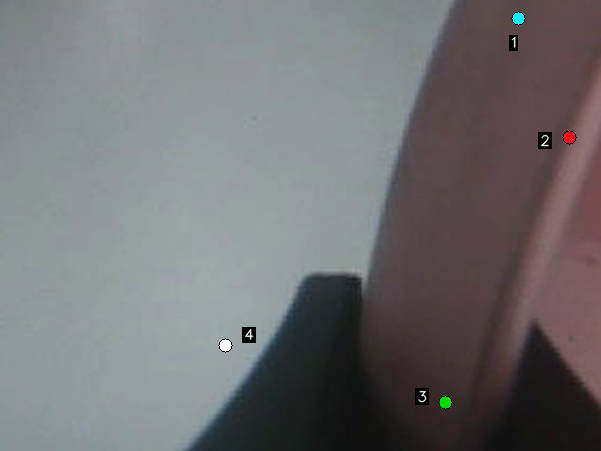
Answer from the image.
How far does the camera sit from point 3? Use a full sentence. From the viewpoint of this photo, point 3 is 8.2 centimeters away.
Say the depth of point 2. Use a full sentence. Measured from the camera, point 2 is 7.1 centimeters away.
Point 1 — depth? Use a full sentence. From the viewpoint of this photo, point 1 is 7.7 centimeters away.
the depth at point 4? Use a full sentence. The camera is separated from point 4 by 30.8 centimeters.
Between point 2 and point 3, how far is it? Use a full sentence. The straight-line distance between point 3 and point 2 is 2.3 centimeters.
